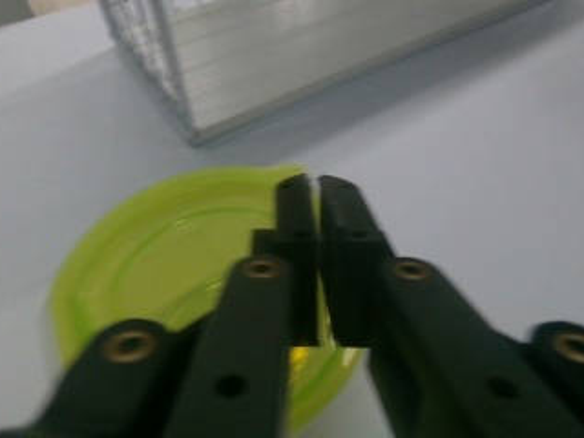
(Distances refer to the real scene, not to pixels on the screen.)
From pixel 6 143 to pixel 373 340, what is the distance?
0.291 metres

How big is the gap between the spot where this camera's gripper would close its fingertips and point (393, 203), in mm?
133

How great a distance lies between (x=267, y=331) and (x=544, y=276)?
19.9 centimetres

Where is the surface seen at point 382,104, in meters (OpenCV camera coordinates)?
(0.066, -0.083, 0.289)

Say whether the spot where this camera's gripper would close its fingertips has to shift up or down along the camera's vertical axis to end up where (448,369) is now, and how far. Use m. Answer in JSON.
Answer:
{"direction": "down", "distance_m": 0.018}

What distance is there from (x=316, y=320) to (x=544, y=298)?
167mm

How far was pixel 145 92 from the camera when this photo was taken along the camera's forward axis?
29.5 cm

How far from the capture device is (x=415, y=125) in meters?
0.277

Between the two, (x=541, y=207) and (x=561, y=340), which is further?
(x=541, y=207)

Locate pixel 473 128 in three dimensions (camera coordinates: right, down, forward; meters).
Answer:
(0.126, -0.063, 0.275)

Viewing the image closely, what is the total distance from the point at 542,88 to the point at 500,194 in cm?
12.5

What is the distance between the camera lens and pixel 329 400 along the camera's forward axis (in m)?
0.142

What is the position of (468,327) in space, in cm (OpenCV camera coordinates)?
(2.7, 1.7, 6.1)

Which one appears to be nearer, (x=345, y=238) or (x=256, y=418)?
(x=256, y=418)

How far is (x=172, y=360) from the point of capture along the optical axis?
0.061 meters

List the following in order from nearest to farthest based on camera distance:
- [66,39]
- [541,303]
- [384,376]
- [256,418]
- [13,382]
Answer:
[256,418], [384,376], [13,382], [541,303], [66,39]

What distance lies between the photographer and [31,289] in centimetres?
20.0

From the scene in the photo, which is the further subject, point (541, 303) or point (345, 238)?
point (541, 303)

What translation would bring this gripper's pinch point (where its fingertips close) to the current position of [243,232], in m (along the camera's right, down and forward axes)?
(-0.030, 0.004, 0.065)

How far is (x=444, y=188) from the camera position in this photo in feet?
0.794

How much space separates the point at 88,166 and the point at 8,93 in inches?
4.52

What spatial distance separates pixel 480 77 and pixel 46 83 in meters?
0.339

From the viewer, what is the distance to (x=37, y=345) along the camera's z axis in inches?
7.20

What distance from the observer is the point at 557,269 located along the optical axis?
8.23 inches

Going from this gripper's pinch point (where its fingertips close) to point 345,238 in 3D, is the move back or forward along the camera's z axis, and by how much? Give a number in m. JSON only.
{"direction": "back", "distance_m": 0.028}

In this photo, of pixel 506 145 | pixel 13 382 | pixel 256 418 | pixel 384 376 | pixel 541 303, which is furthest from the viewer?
pixel 506 145

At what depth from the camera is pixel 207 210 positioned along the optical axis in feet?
0.581
